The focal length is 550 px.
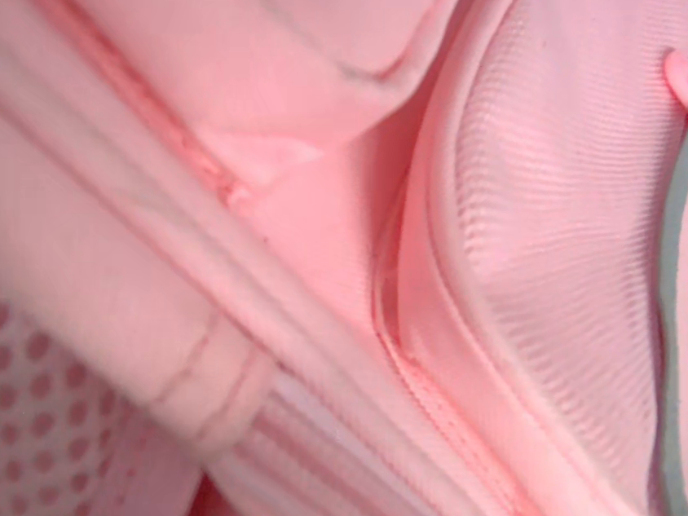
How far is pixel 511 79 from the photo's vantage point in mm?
112

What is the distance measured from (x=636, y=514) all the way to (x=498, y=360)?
1.95 inches

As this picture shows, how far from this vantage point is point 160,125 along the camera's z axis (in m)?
0.060

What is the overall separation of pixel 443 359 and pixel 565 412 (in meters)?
0.030

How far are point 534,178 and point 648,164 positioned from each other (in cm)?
6.9

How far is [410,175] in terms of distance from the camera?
9.3 centimetres

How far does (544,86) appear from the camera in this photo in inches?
4.80

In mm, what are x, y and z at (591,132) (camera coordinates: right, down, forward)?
(59, -27, 140)

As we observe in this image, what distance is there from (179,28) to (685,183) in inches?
6.29

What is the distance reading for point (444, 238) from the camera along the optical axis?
8.6 cm

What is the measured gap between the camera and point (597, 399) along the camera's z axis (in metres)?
0.109

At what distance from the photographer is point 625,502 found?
0.335 ft

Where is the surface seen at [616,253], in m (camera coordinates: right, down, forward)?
(0.066, 0.000, 0.138)

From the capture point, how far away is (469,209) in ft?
0.306

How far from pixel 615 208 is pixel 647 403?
0.045m

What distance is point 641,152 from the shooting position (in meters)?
0.161

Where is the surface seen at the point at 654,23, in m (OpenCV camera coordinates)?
(0.093, -0.065, 0.182)
